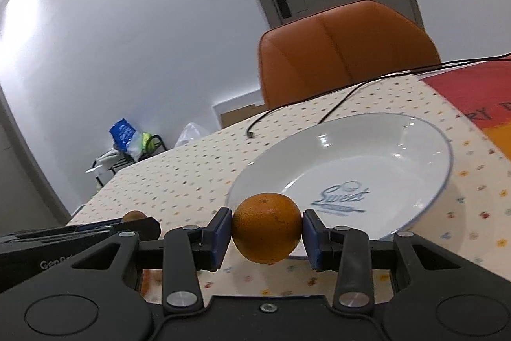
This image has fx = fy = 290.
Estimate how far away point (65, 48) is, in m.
1.802
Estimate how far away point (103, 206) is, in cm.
49.7
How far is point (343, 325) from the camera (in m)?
0.049
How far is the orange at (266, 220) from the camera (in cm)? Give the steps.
Real span ≈ 3.3 cm
Opposite edges: (265, 264), (268, 192)
Span in the image = √((268 − 265)² + (264 − 192)²) = 72 px
Distance = focal length × real span / span in the image = 290 × 3.3 / 72 = 13.3 cm
